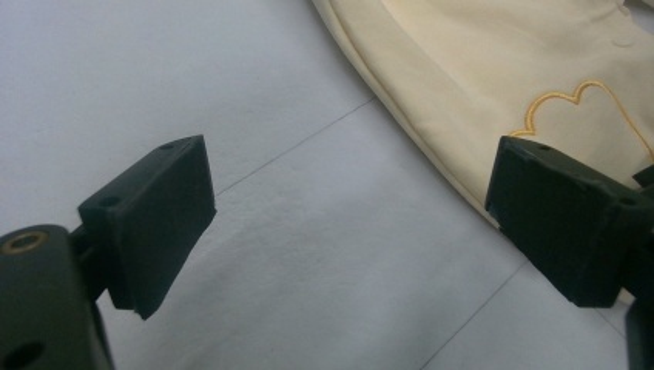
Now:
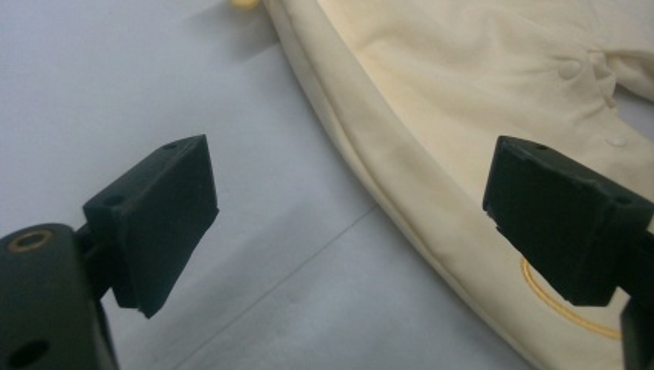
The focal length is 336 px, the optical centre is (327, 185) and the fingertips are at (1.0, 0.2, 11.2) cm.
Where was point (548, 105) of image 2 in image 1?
[557, 10]
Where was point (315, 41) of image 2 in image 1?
out of view
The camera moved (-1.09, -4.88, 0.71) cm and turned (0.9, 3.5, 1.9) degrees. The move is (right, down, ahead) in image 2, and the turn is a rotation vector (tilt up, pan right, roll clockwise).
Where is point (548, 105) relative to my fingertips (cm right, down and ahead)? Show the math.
Match in image 1: (557, 10)
Lens distortion: small
Without the rotation = (557, 10) rotated by (-0.9, -3.5, -1.9) degrees = (521, 16)
Shift in y = 16 - 105 = -89 px
Pixels from centre = 16 - 185 = -169 px
Depth = (focal length * move down - pixels from centre * move ahead) / shift = (336 * (-4.88) - (-169) * 0.71) / (-89) = (-1639.68 - (-119.99)) / (-89) = -1519.69 / (-89) = 17.1 cm
Right of the camera: about 11.4 cm
Down from the camera: about -4.1 cm
Offset = (right, down, depth) - fingertips = (11.4, -4.1, 17.1) - (1.0, 0.2, 11.2) = (10.4, -4.3, 5.9) cm
If I closed now, would that point be between the fingertips? no
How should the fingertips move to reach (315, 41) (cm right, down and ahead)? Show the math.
Match in image 1: out of view, so can't triangulate
Depth by eye: about 15.9 cm
Right of the camera = (x - centre x) * depth / focal length = (315 - 327) * 15.9 / 336 = -0.6 cm
Down from the camera = (y - centre y) * depth / focal length = (41 - 185) * 15.9 / 336 = -6.8 cm
Offset = (right, down, depth) - fingertips = (-0.6, -6.8, 15.9) - (1.0, 0.2, 11.2) = (-1.6, -7.0, 4.7) cm
If I closed now, would that point be between the fingertips? no
